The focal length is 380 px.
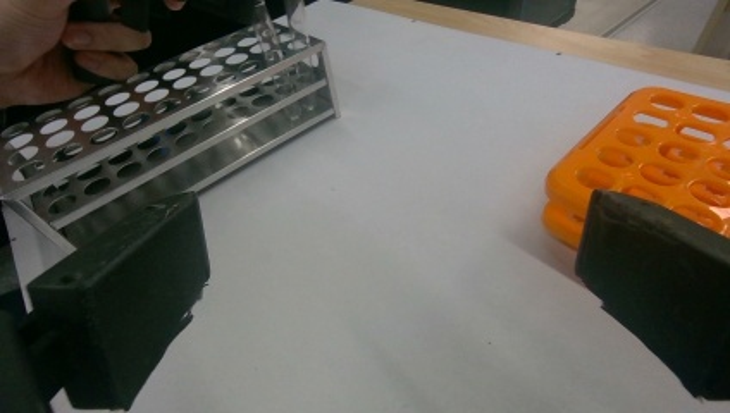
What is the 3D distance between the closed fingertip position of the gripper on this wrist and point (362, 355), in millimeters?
112

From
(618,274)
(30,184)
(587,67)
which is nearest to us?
(618,274)

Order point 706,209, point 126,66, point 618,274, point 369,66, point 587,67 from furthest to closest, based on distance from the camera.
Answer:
point 369,66 → point 587,67 → point 126,66 → point 706,209 → point 618,274

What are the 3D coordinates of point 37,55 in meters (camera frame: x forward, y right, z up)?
(0.240, -0.211, 0.097)

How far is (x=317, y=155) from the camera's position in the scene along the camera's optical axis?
323 mm

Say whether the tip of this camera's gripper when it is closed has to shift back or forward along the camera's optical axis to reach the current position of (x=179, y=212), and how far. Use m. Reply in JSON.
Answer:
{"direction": "back", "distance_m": 0.035}

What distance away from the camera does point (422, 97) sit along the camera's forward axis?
1.197 ft

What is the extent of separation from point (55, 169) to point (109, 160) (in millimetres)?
48

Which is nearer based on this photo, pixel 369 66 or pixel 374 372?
pixel 374 372

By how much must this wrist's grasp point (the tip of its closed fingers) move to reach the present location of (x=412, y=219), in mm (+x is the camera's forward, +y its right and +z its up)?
(146, 24, -3)

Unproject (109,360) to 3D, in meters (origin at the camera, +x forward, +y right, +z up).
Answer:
(0.058, -0.040, -0.024)

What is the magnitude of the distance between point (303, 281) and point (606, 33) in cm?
216.6

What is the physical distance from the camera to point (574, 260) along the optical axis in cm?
21.8

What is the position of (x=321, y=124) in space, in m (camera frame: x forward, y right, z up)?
(0.356, -0.041, 0.078)

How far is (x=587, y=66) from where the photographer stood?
36.1 centimetres

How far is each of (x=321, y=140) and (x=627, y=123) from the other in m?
0.229

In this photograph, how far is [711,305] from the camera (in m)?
0.059

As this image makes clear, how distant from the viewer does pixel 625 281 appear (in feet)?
0.237

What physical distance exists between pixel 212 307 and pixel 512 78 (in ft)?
1.092

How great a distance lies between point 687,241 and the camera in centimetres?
6.0

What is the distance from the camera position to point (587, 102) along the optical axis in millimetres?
321

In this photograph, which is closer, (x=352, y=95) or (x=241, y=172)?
(x=241, y=172)

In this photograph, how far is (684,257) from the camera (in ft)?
0.200

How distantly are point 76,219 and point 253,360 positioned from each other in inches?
6.80

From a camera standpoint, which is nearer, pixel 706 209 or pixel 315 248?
pixel 706 209

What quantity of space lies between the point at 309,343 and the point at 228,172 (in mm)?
169

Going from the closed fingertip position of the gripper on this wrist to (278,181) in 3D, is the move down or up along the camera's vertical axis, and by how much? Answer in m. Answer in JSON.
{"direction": "up", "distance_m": 0.027}
